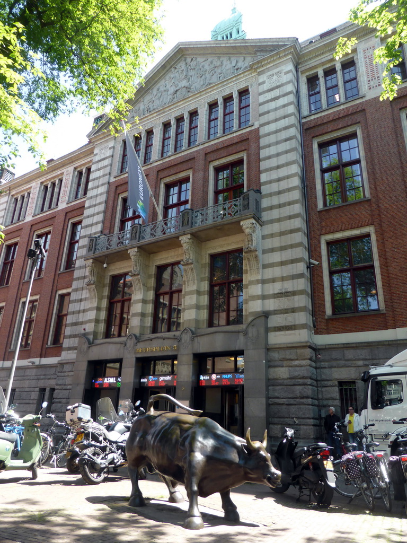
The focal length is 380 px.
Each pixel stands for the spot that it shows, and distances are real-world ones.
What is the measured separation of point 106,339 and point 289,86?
16.2 meters

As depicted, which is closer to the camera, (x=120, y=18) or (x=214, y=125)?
(x=120, y=18)

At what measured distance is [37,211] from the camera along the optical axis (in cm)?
3075

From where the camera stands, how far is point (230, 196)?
1997cm

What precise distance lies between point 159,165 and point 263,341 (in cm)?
1292

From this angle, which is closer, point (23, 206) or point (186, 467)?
point (186, 467)

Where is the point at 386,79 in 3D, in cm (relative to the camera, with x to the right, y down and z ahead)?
(553, -578, 1159)

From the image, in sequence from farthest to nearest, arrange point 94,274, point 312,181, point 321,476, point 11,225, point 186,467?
point 11,225 → point 94,274 → point 312,181 → point 321,476 → point 186,467

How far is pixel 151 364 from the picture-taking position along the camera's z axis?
19344 millimetres

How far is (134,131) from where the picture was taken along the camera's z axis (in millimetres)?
25562

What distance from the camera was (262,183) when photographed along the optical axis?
1847 centimetres

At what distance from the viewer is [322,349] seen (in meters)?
15.5

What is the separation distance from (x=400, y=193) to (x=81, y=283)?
17.8 metres

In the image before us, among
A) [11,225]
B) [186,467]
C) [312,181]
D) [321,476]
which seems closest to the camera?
[186,467]

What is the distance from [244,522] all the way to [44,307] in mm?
23331

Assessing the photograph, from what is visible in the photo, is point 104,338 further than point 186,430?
Yes

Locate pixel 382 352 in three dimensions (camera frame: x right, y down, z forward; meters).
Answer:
(6.65, 3.02, 14.28)

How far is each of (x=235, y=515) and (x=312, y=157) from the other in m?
16.4

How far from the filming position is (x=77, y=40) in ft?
43.9

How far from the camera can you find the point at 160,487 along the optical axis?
9.20 metres

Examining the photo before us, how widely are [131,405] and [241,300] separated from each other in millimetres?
6928

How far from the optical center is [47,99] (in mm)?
14492

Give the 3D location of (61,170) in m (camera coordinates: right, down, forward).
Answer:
(-11.12, -7.92, 30.12)
